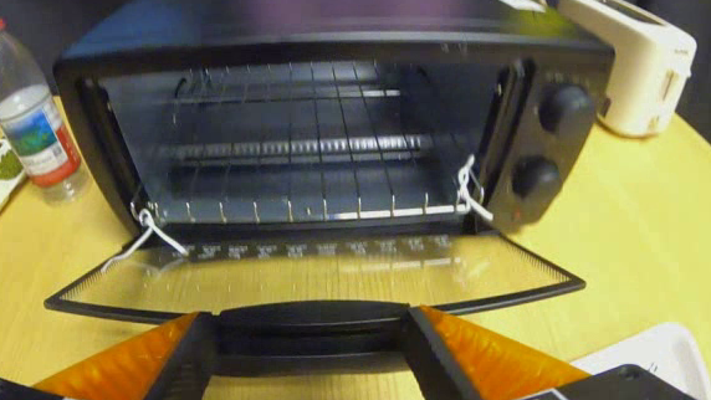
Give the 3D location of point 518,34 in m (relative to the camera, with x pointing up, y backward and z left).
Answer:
(0.094, -0.178, -0.088)

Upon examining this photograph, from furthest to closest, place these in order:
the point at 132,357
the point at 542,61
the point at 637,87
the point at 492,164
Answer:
the point at 637,87 > the point at 492,164 > the point at 542,61 > the point at 132,357

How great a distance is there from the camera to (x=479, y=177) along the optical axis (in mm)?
251

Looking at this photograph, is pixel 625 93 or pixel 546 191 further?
pixel 625 93

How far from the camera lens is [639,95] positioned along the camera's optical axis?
37.8cm

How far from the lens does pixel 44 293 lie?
0.722ft

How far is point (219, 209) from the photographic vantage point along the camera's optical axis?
0.268 meters

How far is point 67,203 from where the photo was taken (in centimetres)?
29.1

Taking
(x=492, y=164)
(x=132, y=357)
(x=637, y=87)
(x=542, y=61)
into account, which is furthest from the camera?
(x=637, y=87)

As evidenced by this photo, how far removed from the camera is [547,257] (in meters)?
0.302

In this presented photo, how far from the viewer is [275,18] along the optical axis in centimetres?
17.8

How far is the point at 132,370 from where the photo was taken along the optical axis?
0.310 feet

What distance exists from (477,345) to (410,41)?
143 mm

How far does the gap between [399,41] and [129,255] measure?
0.814 feet

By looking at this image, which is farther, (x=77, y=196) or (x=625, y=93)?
(x=625, y=93)

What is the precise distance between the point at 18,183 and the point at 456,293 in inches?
15.89

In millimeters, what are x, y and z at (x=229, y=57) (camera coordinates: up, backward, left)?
(70, -156, 54)

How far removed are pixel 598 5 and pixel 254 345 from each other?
54.7 centimetres

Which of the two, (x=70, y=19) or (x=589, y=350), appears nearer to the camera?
(x=589, y=350)

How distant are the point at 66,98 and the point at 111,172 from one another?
0.061 m

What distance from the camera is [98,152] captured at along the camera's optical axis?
188 millimetres

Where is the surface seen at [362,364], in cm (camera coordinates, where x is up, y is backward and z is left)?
(-7.8, -15.2, -0.5)

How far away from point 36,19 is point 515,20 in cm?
70.5
